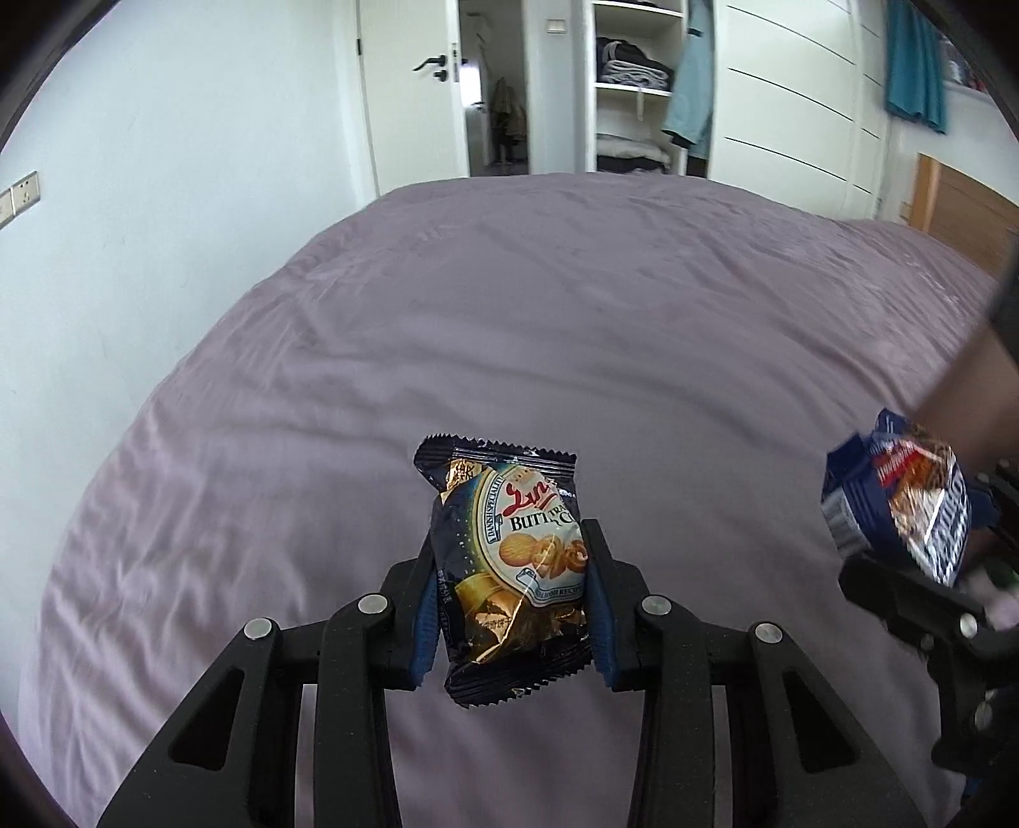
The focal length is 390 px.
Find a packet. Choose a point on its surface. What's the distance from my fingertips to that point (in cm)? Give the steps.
Where the fingertips would meet: pixel (511, 532), depth ≈ 13.1 cm
Packet: pixel (504, 535), depth ≈ 8.2 cm
Ahead = object depth - fingertip depth = 8.2 - 13.1 = -4.9 cm
Right of the fingertips ≈ -0.1 cm
Down from the fingertips ≈ -1.2 cm
Distance = sqrt(ahead^2 + right^2 + down^2) = sqrt((-4.9)^2 + (-0.1)^2 + (-1.2)^2) = 5.0 cm
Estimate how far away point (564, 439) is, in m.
0.201
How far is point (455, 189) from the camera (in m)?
0.703
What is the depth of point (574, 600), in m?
0.081
